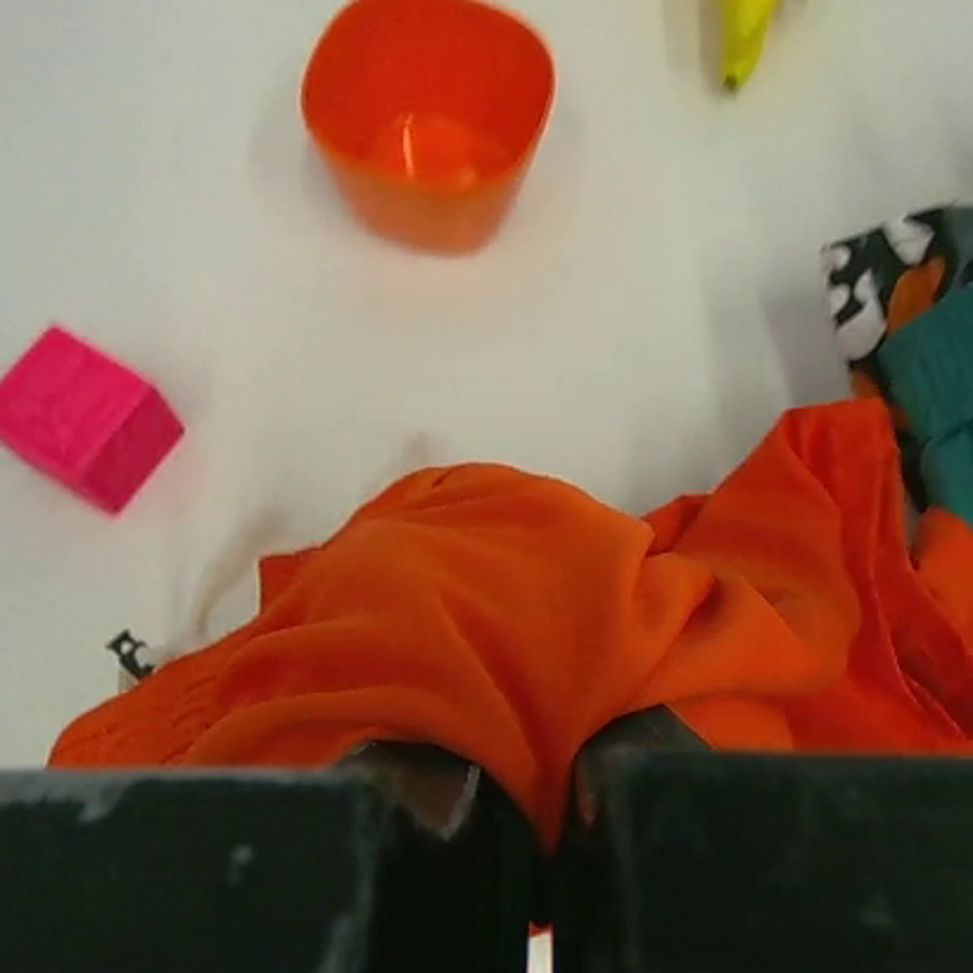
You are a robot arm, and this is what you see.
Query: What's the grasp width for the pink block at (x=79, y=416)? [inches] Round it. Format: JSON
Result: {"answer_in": 3}
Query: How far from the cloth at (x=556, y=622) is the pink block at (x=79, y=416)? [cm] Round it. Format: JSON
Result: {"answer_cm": 33}
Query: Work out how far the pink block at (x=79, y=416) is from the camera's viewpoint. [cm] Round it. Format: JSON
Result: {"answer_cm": 38}
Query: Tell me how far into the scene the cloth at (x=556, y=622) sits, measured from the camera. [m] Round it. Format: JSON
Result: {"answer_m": 0.11}
